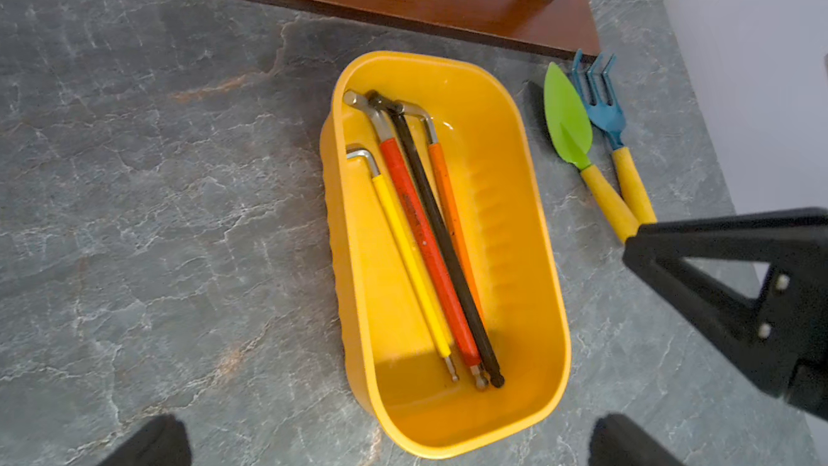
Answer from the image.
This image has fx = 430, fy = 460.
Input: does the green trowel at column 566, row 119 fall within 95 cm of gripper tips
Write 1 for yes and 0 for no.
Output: 1
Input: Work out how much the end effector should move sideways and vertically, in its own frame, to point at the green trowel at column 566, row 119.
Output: 19.9 cm to the right; 4.9 cm down
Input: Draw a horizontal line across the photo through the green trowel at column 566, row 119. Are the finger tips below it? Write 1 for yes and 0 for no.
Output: 1
